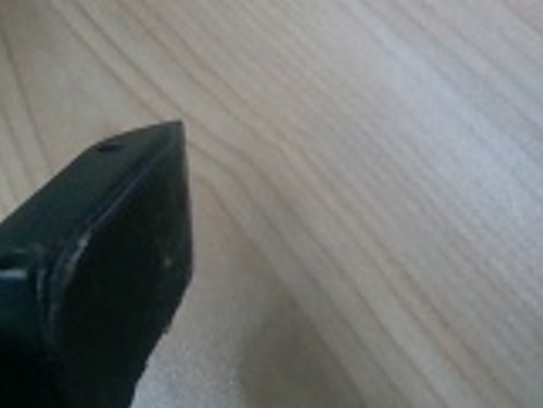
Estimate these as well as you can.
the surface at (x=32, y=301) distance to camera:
6.2 cm
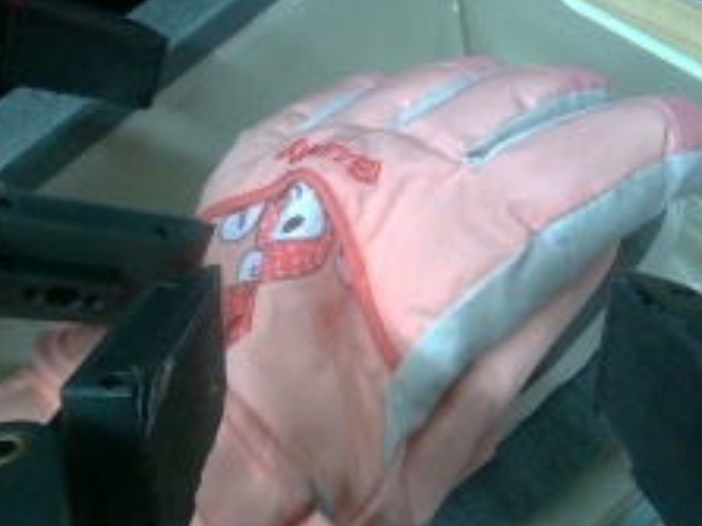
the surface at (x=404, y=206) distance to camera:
14.4 cm
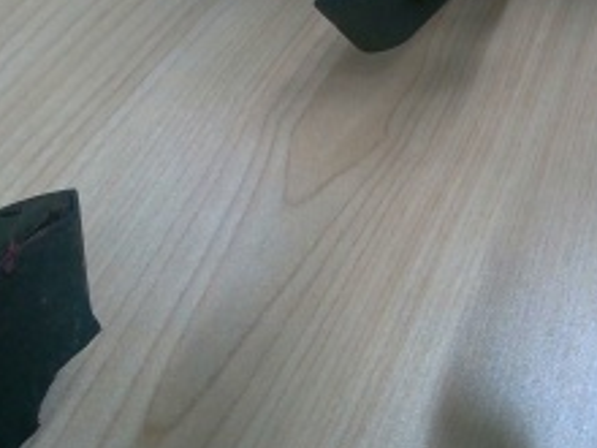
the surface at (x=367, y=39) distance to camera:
13.9 cm
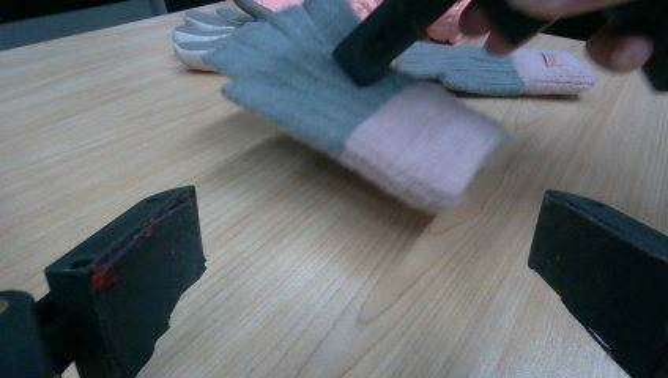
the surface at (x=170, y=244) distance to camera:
8.0 cm
